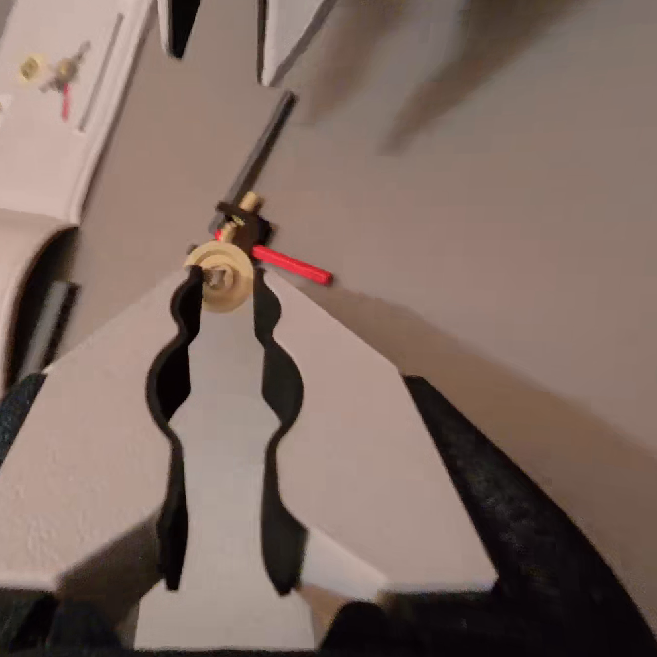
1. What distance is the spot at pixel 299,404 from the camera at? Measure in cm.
9.1
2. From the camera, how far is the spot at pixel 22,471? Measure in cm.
7.0
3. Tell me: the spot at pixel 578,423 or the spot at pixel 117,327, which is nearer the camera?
spot at pixel 117,327
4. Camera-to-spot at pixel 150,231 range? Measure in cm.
21.6
